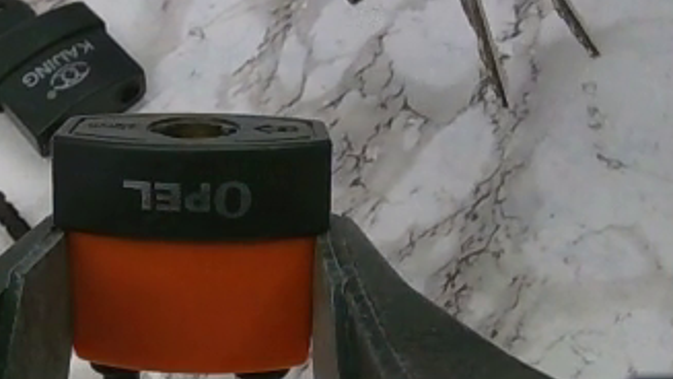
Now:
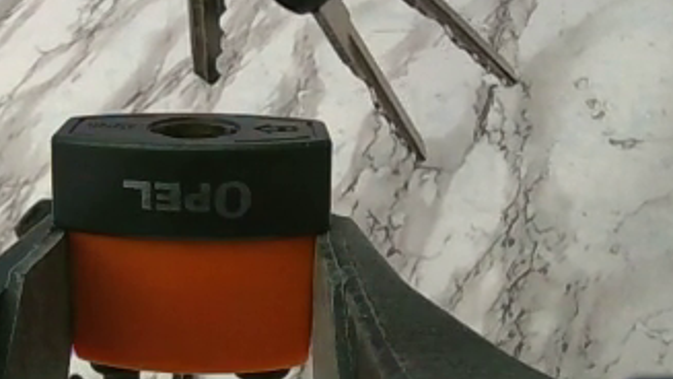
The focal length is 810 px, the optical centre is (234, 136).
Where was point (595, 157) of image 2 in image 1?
[579, 165]
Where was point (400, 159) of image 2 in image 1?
[391, 94]
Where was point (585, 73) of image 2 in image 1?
[596, 79]
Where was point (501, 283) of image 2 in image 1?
[453, 252]
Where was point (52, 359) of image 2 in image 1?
on the gripper
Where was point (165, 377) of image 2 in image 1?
hidden
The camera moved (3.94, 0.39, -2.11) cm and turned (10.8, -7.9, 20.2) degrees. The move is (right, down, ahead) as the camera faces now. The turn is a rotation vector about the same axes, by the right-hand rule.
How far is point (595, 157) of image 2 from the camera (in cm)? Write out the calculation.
In image 1: (579, 165)
Lens distortion: small
Corrected for the turn = (579, 165) rotated by (-10.8, 7.9, -20.2) degrees = (738, 172)
Disparity in x = 738 - 595 = 143 px
Pixels from centre = 738 - 234 = 504 px
Depth = (focal length * move right - pixels from centre * move ahead) / disparity = (810 * 3.94 - 504 * (-2.11)) / 143 = (3191.4 - (-1063.44)) / 143 = 4254.84 / 143 = 29.8 cm
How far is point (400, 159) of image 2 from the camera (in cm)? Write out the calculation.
In image 1: (391, 94)
Lens distortion: small
Corrected for the turn = (391, 94) rotated by (-10.8, 7.9, -20.2) degrees = (511, 172)
Disparity in x = 511 - 400 = 111 px
Pixels from centre = 511 - 234 = 277 px
Depth = (focal length * move right - pixels from centre * move ahead) / disparity = (810 * 3.94 - 277 * (-2.11)) / 111 = (3191.4 - (-584.47)) / 111 = 3775.87 / 111 = 34.0 cm
